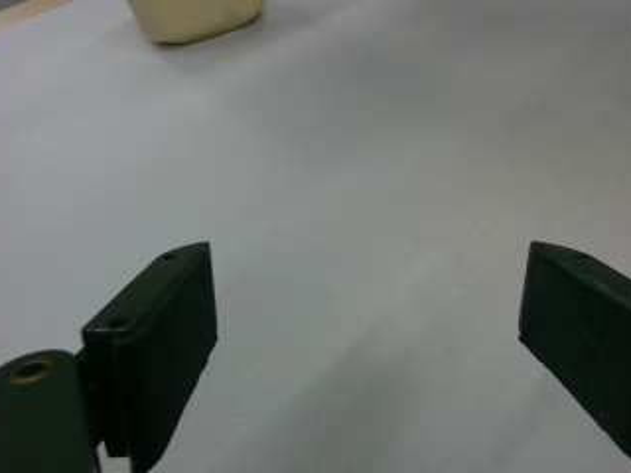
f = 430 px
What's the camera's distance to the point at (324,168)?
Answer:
8.2 in
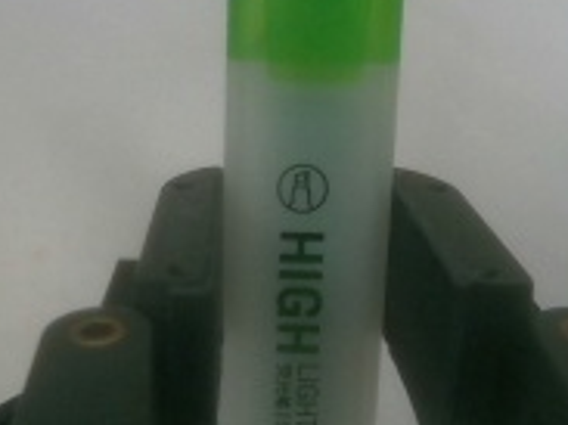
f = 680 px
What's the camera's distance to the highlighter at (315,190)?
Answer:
3.3 in
